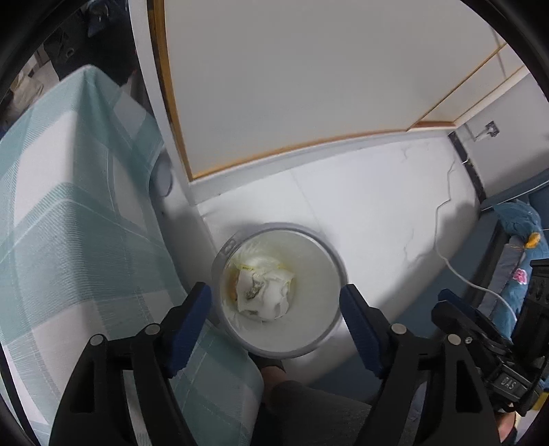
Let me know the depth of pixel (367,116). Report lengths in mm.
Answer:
440
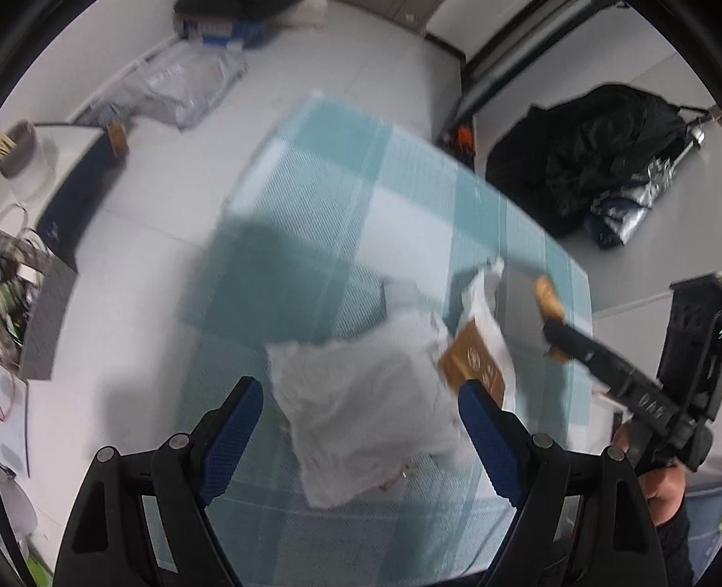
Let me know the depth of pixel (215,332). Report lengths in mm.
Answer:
135
